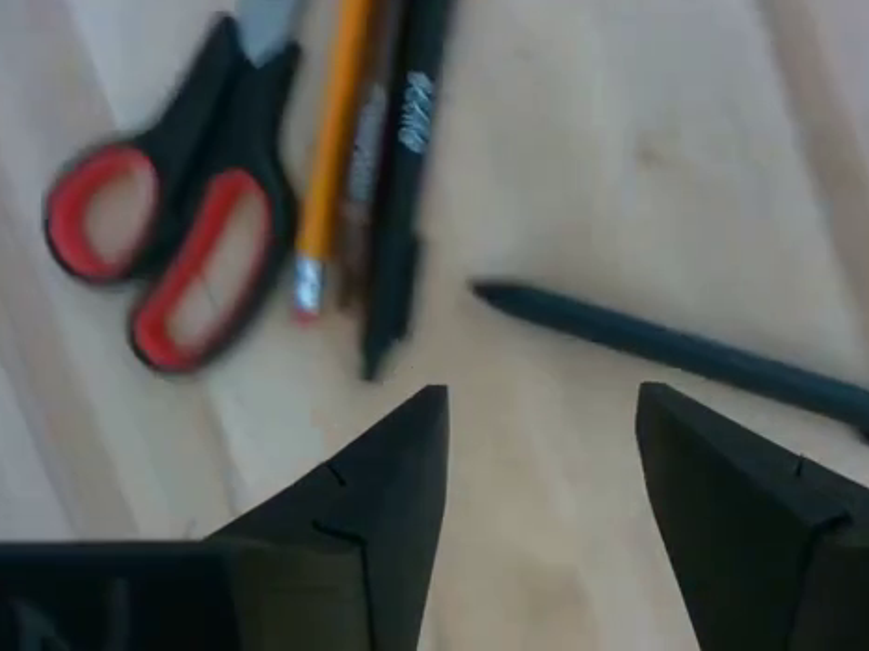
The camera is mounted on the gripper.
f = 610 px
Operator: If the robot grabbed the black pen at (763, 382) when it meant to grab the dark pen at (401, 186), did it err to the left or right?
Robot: right
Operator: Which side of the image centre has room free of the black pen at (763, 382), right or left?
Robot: left
